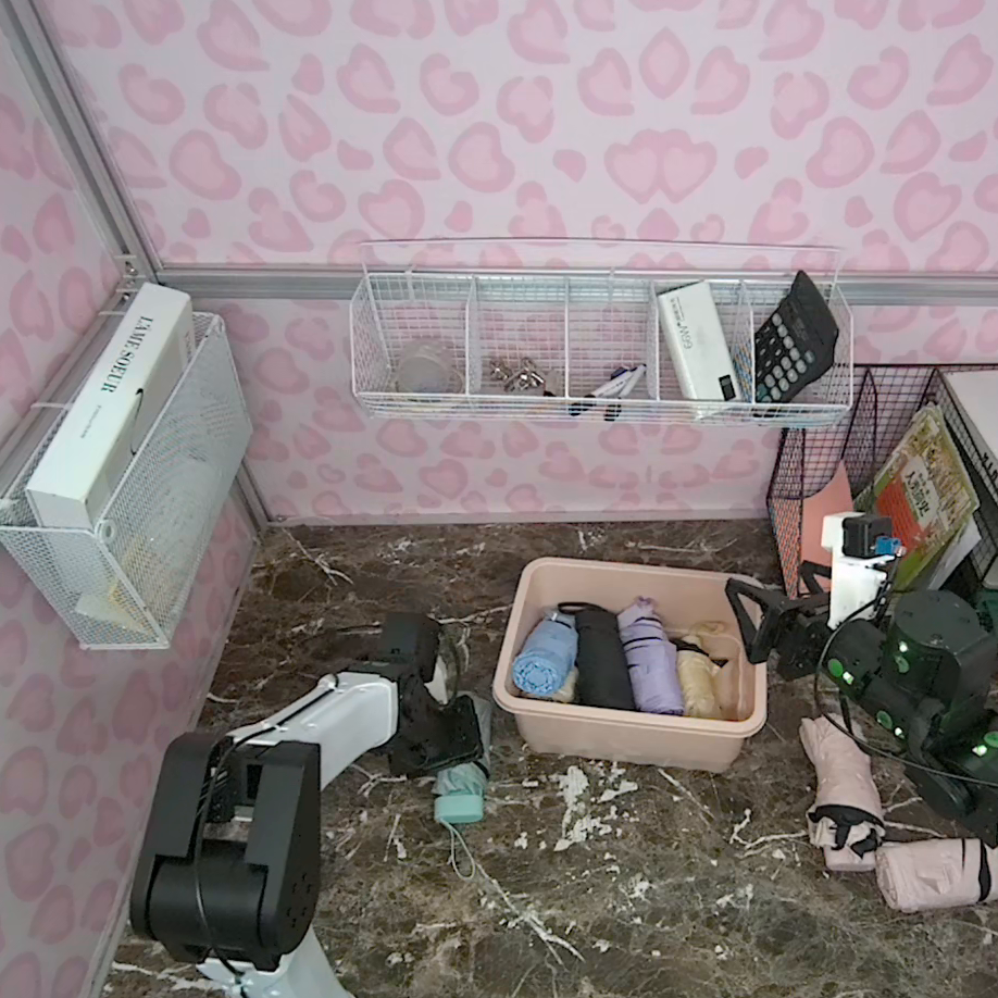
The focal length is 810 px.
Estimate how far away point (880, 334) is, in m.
1.045
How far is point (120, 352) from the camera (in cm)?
74.1
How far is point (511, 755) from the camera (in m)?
0.983
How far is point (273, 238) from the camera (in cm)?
94.0
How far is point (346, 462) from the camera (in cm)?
119.4
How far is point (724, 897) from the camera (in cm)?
87.3
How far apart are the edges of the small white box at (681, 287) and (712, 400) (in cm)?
13.1
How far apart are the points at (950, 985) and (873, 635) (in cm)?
41.4
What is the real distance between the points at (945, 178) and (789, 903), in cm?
81.1
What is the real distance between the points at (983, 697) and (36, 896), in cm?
89.5
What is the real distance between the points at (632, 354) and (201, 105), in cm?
52.5
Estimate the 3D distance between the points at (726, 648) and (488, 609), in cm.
33.4
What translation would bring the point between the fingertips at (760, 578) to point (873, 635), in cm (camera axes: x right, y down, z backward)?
7.4, 4.7, 9.5
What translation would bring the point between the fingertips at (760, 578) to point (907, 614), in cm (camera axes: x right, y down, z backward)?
7.0, 2.7, 17.9
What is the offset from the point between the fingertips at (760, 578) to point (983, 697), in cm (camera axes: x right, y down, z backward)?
13.2, 8.8, 16.3
